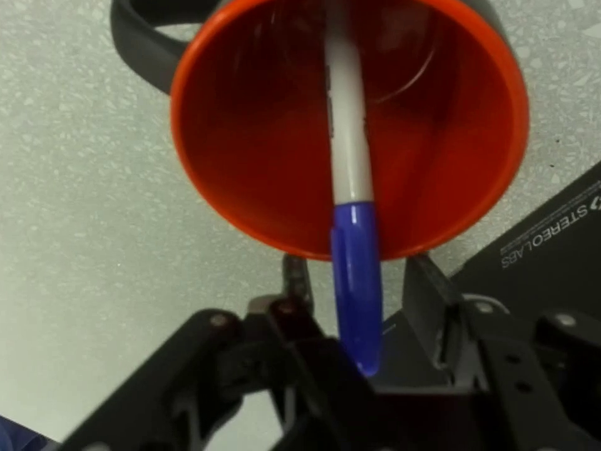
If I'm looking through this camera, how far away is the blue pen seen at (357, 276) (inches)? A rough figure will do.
5 inches.
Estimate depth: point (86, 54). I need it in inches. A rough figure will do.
8 inches.
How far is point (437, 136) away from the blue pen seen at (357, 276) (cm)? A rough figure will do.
6 centimeters.
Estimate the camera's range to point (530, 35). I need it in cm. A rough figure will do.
18 centimeters.
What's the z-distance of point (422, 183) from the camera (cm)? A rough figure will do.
15 centimeters.
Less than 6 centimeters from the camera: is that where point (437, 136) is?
No.
